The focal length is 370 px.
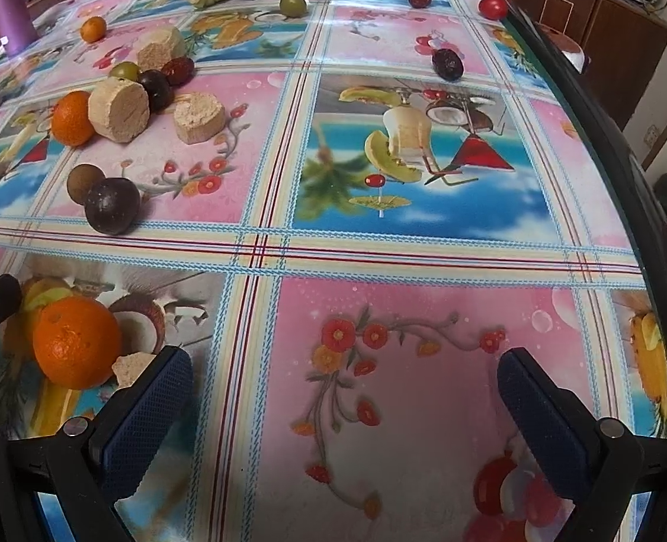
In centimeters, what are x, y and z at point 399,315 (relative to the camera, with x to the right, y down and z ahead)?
(2.4, 1.6, 12.9)

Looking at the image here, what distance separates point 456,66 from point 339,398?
20.6cm

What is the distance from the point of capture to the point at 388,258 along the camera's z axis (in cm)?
14.1

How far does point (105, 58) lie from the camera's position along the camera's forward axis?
24.6cm

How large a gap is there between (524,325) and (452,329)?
30mm

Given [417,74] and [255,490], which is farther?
[417,74]

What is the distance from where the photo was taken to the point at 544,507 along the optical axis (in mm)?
89

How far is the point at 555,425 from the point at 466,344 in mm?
54

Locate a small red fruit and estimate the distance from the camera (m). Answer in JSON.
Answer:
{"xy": [494, 5], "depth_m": 0.270}

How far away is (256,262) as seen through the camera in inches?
5.50

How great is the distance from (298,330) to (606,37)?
1.381m

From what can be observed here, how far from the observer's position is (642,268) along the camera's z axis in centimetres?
13.6

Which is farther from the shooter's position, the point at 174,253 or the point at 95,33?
the point at 95,33

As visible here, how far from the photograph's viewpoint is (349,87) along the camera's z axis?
0.201 m

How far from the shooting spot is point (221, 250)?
0.143 metres

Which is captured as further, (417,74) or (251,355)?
(417,74)

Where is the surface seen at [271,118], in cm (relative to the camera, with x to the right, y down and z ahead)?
(-3.5, -8.4, 18.7)

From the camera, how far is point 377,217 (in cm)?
15.1
